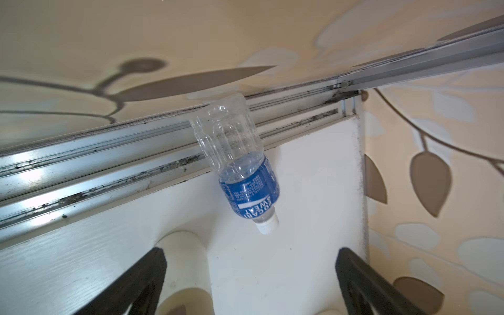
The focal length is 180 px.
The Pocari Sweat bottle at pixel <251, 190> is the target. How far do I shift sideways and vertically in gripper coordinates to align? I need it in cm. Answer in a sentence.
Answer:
Aligning the claw with the Pocari Sweat bottle at pixel <251, 190> in gripper coordinates takes 0.2 cm right and 2.4 cm down.
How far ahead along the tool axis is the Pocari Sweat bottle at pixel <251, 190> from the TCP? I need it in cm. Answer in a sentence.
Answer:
The forward offset of the Pocari Sweat bottle at pixel <251, 190> from the gripper's fingertips along the approach axis is 8.8 cm.
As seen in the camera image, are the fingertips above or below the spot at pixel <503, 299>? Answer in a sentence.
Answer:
In the camera image, the fingertips are above the spot at pixel <503, 299>.
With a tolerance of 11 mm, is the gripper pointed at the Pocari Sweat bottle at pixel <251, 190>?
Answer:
Nope
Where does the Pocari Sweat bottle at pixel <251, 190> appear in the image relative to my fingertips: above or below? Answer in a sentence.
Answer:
The Pocari Sweat bottle at pixel <251, 190> appears above the fingertips in the image.
